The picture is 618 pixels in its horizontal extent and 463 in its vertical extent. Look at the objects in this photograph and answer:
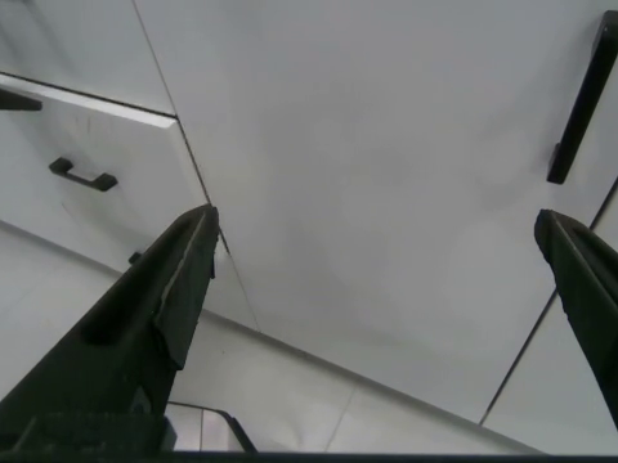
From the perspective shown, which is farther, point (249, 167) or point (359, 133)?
point (249, 167)

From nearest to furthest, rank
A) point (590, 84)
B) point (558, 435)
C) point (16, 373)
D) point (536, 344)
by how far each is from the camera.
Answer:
point (590, 84) < point (536, 344) < point (558, 435) < point (16, 373)

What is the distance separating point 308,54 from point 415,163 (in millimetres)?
121

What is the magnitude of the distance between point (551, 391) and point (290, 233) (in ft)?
1.198

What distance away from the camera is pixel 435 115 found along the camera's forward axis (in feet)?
1.004

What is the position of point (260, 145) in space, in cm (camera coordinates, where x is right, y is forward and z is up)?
(-4.6, 41.9, 8.4)

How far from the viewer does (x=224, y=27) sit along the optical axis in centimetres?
34.2

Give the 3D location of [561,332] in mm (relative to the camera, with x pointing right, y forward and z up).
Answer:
(256, 404, -102)

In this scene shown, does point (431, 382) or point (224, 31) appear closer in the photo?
point (224, 31)

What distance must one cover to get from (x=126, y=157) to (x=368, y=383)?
557 millimetres

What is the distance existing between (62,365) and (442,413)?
0.767 metres

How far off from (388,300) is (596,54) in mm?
348

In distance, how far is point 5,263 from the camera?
1100 mm

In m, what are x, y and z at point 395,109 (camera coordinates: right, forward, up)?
(0.067, 0.319, 0.094)

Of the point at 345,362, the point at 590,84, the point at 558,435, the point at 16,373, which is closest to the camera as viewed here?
the point at 590,84

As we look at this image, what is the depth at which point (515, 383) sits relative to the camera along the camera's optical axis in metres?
0.507

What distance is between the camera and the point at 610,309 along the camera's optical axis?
8.5cm

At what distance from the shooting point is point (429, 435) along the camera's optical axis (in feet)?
2.326

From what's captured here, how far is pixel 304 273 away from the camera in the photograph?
553 millimetres

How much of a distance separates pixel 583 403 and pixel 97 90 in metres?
0.657

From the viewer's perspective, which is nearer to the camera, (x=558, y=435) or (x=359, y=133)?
(x=359, y=133)

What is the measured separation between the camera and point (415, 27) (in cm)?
26.9

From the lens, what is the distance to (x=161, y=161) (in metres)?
0.524
